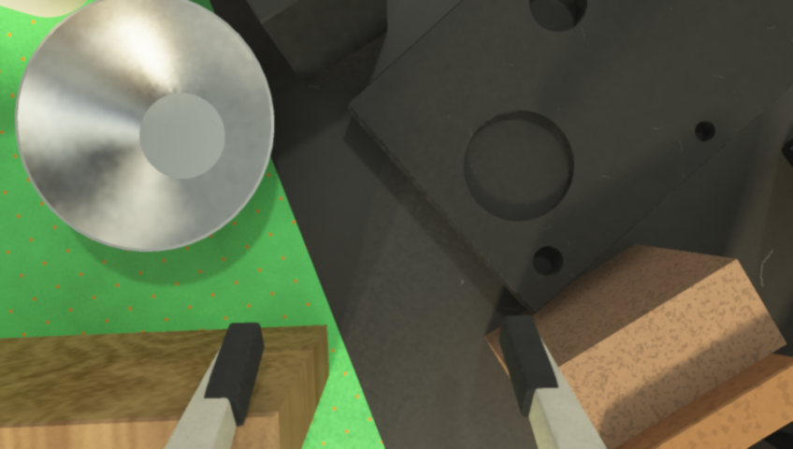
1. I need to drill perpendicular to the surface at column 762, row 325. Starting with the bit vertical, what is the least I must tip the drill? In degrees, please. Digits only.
0
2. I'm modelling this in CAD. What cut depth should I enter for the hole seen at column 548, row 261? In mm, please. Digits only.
9
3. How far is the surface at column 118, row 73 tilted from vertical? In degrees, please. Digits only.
44
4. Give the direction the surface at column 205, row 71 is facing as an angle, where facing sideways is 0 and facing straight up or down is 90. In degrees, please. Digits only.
44
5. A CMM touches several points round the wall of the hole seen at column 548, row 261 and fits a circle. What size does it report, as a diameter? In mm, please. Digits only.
12
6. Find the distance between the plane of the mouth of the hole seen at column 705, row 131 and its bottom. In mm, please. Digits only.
6
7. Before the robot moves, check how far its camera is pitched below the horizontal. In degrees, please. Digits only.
88
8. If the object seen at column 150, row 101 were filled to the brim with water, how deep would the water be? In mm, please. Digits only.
30
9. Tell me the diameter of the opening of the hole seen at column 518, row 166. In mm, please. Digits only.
42
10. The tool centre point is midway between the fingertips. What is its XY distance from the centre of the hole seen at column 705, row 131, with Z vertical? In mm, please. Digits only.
137
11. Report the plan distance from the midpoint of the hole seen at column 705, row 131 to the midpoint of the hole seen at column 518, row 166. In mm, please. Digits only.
72
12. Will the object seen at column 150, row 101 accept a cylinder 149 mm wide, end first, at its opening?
No
